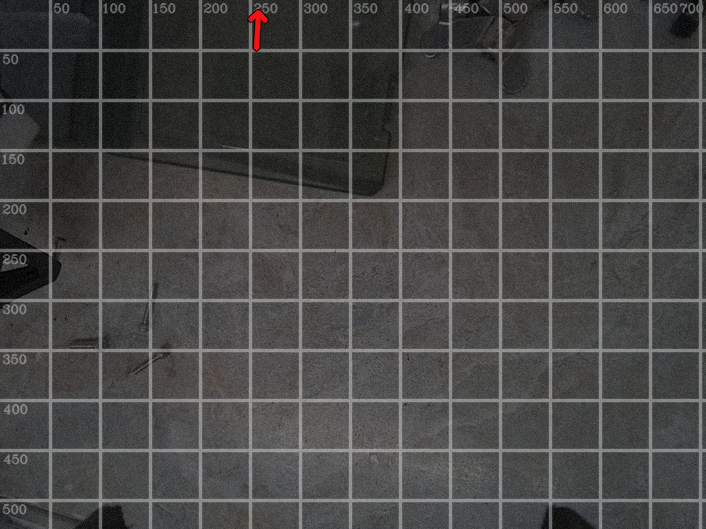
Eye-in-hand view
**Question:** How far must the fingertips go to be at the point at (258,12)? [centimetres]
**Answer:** 31.7

